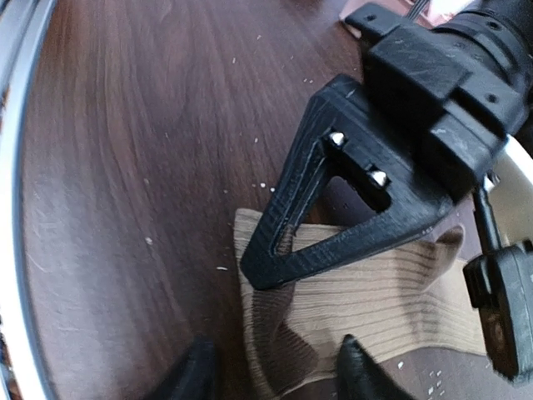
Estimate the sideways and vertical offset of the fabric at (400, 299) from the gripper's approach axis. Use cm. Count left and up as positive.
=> (-7.8, -3.2)
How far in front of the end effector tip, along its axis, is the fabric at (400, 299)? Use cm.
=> 5.4
